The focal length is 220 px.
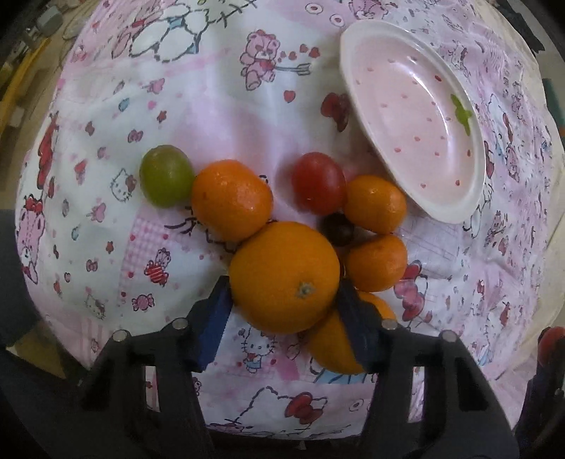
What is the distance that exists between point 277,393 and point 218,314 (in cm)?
10.4

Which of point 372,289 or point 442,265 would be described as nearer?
point 372,289

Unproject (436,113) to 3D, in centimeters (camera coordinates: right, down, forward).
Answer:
(16.1, -11.9, 16.4)

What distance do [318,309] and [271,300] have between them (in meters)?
0.024

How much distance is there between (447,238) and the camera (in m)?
0.168

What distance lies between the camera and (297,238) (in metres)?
0.108

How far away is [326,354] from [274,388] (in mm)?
61

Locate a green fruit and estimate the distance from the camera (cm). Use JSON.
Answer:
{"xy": [166, 180], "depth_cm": 9.5}

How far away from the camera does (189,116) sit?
0.107 metres

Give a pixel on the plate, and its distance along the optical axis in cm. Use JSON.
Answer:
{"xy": [456, 212], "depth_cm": 14.3}

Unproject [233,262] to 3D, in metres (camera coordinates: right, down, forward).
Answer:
(-0.026, 0.019, 0.111)

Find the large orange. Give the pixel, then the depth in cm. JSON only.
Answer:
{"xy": [284, 277], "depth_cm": 9.6}

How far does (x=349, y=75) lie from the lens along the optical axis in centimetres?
11.1

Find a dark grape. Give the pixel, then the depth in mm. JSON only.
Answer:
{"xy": [337, 230], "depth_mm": 144}

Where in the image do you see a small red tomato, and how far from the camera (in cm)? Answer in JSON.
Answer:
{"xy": [318, 184], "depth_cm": 12.1}

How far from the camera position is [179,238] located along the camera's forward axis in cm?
11.4

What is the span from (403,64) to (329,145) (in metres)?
0.141

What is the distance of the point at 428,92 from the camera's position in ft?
0.526

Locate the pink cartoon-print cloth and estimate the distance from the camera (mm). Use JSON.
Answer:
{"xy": [212, 106], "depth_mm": 111}

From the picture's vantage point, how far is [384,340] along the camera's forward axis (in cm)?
6.7

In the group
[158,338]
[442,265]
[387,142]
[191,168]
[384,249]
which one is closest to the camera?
[158,338]

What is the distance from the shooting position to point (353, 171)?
5.76 inches

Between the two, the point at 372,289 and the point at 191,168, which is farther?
the point at 372,289
